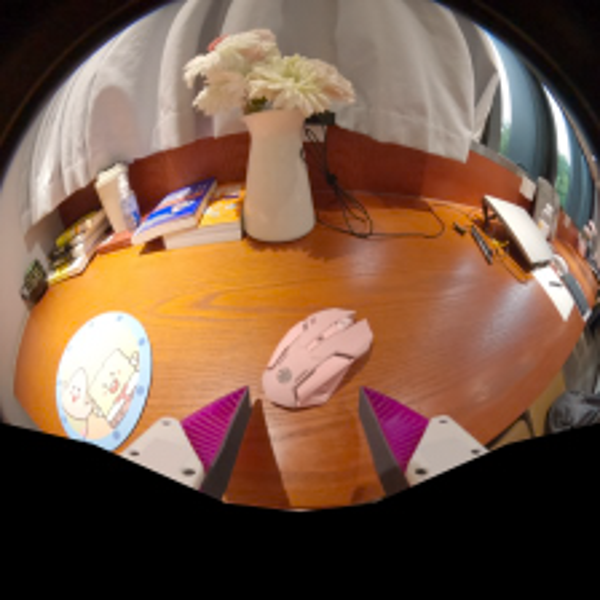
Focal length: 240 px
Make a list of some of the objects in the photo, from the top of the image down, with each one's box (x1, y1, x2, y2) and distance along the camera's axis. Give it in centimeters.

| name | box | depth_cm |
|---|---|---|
| white vase | [244, 110, 316, 241] | 33.7 |
| book | [131, 177, 217, 244] | 36.9 |
| book | [163, 182, 246, 249] | 36.9 |
| book | [96, 230, 131, 254] | 38.6 |
| pink computer mouse | [262, 308, 372, 407] | 19.3 |

